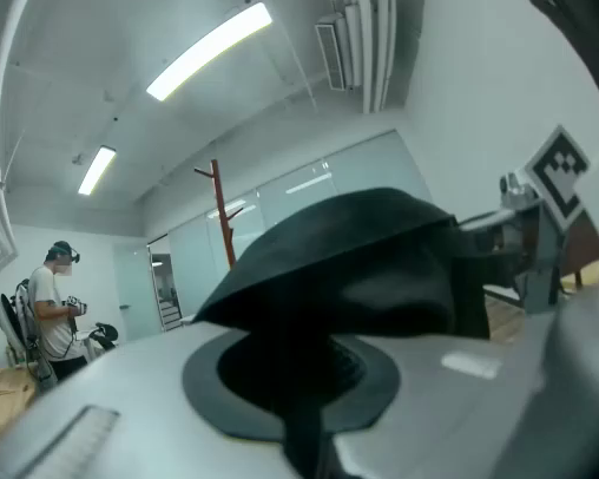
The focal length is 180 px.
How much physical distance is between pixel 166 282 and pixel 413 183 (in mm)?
4973

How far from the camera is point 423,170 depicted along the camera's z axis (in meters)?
2.028

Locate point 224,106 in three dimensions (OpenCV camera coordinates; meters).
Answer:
(-1.032, -1.875, 1.975)

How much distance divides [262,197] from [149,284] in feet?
11.130

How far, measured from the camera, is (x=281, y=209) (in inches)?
99.37

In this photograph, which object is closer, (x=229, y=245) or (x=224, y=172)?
(x=229, y=245)

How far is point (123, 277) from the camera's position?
2.671m

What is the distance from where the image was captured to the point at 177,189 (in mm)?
3130

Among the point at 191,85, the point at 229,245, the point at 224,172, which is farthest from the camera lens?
the point at 224,172

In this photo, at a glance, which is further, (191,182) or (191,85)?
(191,182)

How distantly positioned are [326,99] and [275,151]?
1.223 metres

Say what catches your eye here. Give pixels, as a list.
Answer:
- black garment (363,260)

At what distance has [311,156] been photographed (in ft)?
7.981

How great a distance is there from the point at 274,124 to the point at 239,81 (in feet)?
3.224

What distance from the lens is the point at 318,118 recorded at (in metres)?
2.417

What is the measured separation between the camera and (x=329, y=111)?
7.794 feet

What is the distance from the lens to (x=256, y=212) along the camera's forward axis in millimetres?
2611

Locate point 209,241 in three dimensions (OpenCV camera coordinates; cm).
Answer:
(-153.9, 5.0, 281.6)
